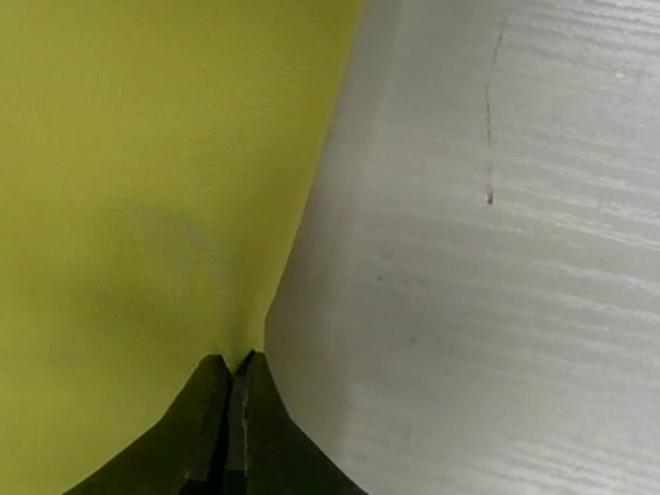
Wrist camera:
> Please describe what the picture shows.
The picture is a close-up of a smooth yellow material on the left beside a pale, streaked surface on the right, with dark gripper jaws at the bottom edge.
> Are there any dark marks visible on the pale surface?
Yes, there are a few small dark marks on the pale surface.
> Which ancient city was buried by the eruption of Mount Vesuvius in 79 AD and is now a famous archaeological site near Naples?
The city was Pompeii.
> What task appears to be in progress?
The gripper appears to be grasping or handling the yellow material by its edge.
> How far is the table at <602, 194> from where the picture was taken? Answer in a sentence.
The z-distance from the camera to the table at <602, 194> is 0.169 m.
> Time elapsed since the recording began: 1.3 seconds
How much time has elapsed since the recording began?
1.3 seconds.
> i need the depth for point <348, 74>
Tell me briefly.
The depth of point <348, 74> is 0.176 m.
